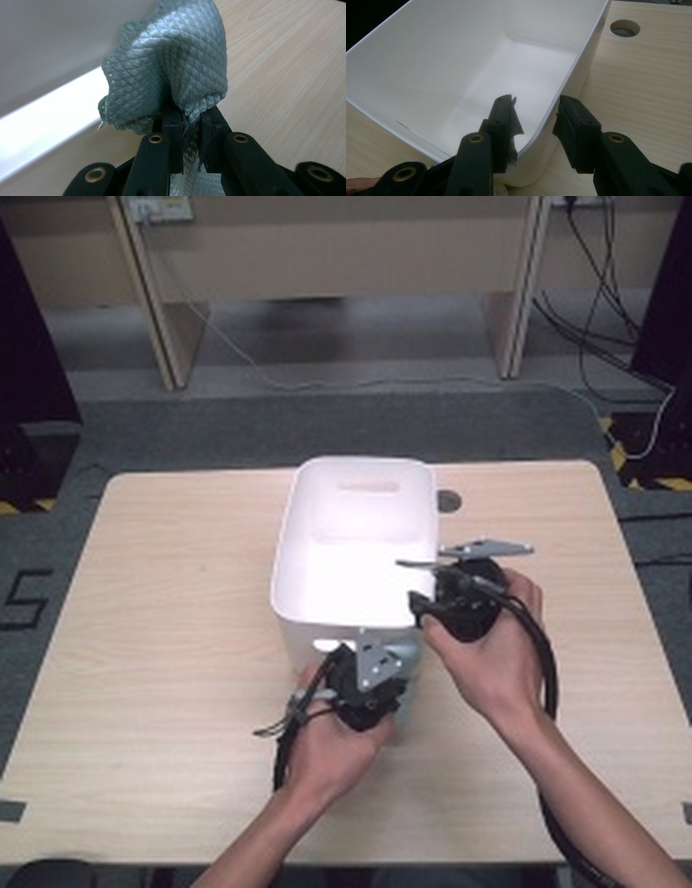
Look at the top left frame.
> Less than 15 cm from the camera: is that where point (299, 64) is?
nope
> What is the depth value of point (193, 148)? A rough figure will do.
About 9 cm.
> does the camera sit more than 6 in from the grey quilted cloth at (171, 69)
nope
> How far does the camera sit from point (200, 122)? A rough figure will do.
Around 9 cm.
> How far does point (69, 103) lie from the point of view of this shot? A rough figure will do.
Close to 20 cm.
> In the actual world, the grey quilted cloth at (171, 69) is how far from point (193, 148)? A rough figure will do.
4 cm
